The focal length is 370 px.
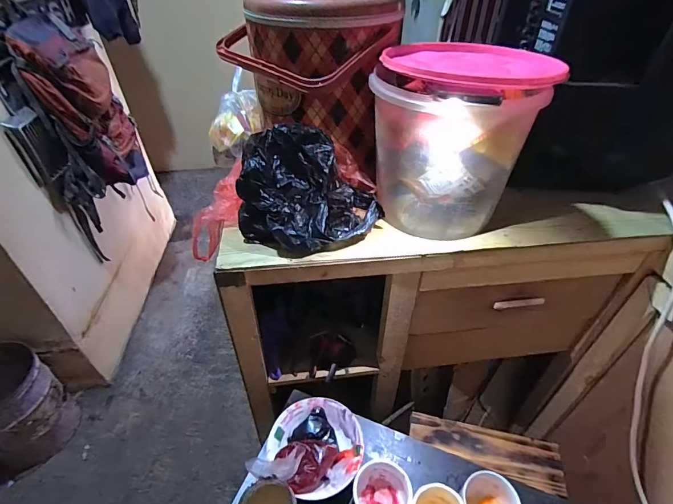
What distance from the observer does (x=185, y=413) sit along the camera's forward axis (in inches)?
58.23

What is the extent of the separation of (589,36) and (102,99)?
1.476 meters

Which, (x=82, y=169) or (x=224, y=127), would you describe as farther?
(x=82, y=169)

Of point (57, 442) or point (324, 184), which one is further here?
point (57, 442)

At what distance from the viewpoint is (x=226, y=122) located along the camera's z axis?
2.655 feet

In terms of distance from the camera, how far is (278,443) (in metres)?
0.624

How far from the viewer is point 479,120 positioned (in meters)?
0.484

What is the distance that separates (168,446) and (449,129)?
58.34 inches

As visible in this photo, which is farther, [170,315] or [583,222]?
[170,315]

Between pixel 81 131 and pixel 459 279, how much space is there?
54.72 inches

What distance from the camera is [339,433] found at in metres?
0.654

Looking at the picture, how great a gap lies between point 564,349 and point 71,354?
1611 millimetres

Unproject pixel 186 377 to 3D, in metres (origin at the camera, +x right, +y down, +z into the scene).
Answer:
(-0.637, 0.532, 1.584)

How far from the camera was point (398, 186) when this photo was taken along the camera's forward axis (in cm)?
59.9

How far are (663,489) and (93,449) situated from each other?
1683mm

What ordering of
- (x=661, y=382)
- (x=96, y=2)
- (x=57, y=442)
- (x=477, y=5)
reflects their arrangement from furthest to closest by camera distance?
(x=96, y=2)
(x=57, y=442)
(x=477, y=5)
(x=661, y=382)

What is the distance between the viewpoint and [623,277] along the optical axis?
2.382ft

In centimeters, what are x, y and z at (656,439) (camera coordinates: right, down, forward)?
(62.0, 36.5, 72.3)

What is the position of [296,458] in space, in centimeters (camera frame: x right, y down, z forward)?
(-5.7, 29.4, 53.2)

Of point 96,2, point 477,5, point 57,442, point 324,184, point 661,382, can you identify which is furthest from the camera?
point 96,2

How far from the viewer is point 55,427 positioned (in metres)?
1.306

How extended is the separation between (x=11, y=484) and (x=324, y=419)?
1.317m

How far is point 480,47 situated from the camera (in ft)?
2.020
